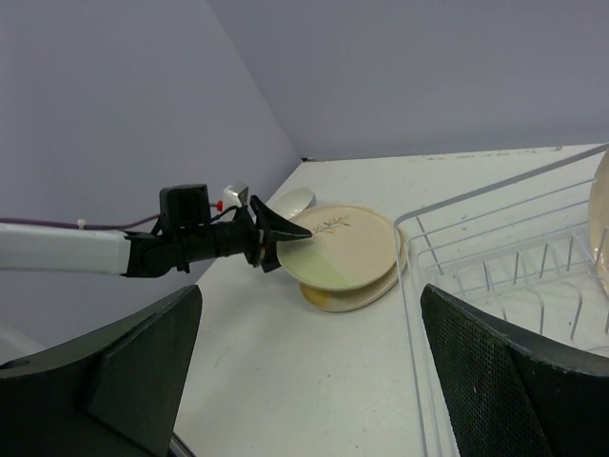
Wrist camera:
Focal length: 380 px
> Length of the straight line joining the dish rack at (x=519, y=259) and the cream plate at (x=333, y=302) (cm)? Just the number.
27.5
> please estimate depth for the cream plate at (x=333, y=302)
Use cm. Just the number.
59.7
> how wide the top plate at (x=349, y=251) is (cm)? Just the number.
19.3
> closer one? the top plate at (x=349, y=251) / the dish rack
dish rack
